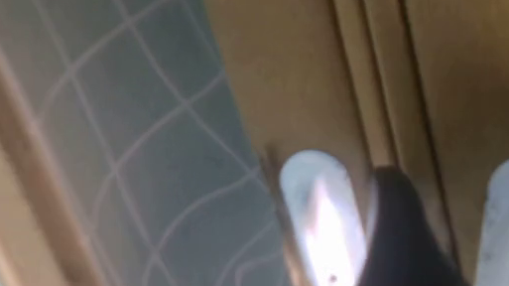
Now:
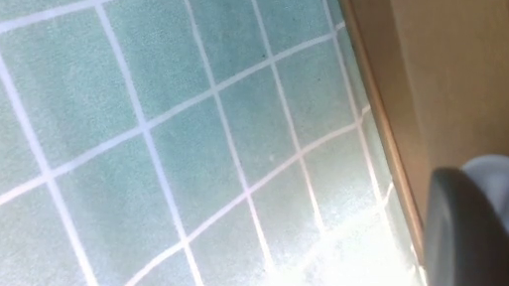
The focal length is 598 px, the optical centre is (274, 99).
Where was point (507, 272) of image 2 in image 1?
on the gripper
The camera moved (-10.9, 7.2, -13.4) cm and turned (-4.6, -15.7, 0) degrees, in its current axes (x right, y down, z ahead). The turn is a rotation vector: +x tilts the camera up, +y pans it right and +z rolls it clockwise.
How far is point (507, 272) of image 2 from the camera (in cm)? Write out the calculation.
In image 1: it moves with the camera, so can't triangulate
Depth by eye: about 7.6 cm
